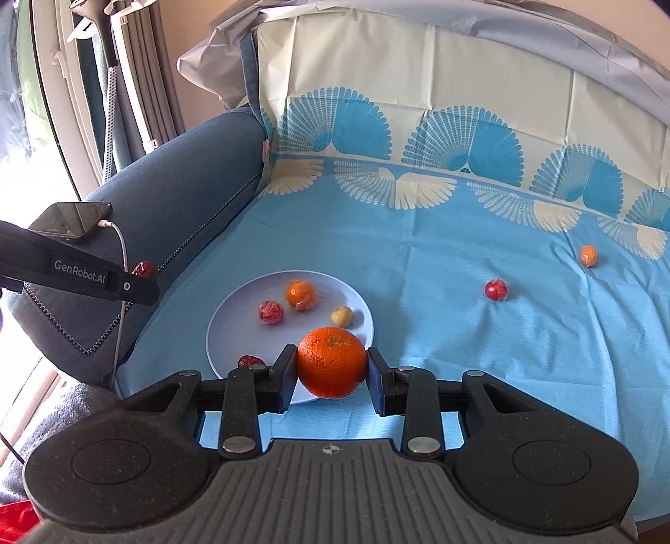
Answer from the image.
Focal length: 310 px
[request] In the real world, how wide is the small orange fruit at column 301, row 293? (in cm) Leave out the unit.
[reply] 4.0
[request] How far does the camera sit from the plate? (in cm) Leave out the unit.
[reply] 38.0
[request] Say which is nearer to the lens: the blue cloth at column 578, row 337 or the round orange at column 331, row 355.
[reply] round orange
